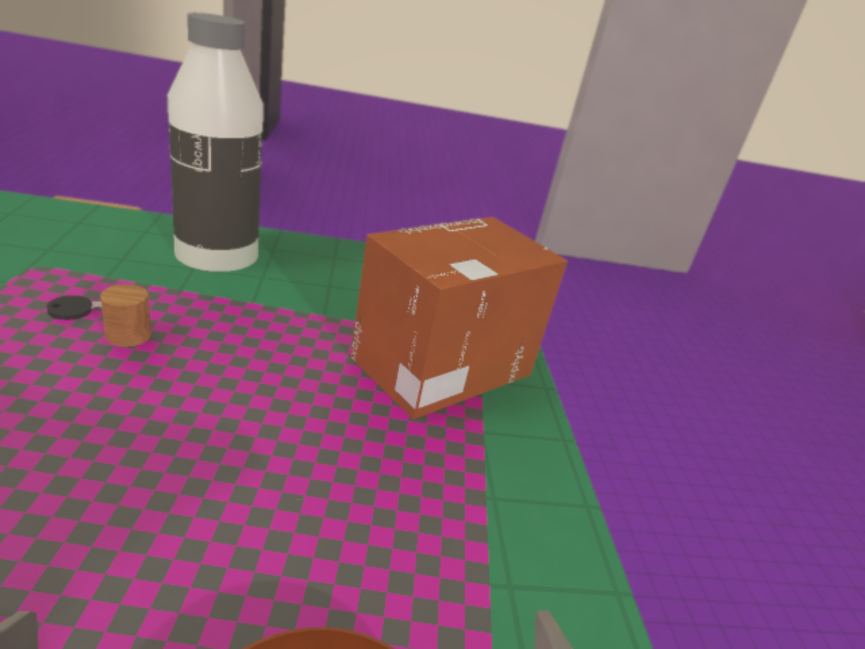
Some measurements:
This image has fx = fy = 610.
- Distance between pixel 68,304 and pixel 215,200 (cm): 9.9
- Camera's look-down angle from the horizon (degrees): 31
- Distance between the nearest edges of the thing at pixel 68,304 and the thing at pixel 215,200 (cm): 5.7
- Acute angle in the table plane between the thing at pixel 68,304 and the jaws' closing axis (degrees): 38
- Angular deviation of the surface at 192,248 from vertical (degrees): 1
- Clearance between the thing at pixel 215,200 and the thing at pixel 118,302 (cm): 7.2
